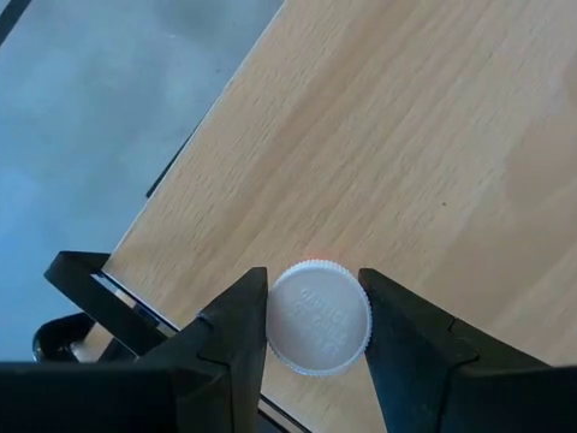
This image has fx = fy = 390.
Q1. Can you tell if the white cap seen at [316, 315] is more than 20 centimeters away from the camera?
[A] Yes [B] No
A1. B

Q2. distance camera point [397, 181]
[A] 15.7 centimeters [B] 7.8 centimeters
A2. A

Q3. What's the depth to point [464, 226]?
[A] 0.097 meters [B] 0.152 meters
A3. B

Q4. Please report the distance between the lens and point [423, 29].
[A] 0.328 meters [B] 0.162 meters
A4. B

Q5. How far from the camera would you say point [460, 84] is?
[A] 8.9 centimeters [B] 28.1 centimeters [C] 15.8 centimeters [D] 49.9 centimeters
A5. C

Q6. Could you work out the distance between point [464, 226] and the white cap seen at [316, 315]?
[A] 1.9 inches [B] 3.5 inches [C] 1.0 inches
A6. B

